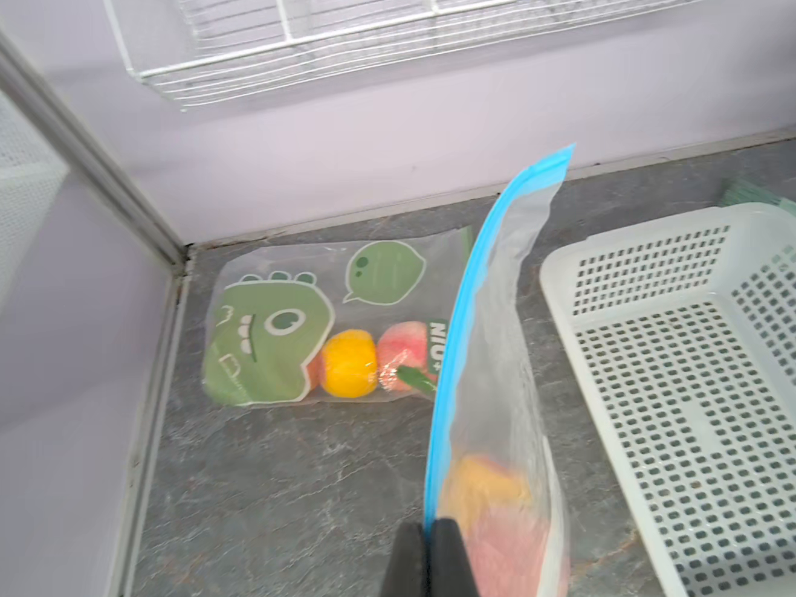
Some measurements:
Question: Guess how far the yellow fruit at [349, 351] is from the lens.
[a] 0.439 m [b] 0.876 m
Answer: a

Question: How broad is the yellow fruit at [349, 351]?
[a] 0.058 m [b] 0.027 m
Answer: a

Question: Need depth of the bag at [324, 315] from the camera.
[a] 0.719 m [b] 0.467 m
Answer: b

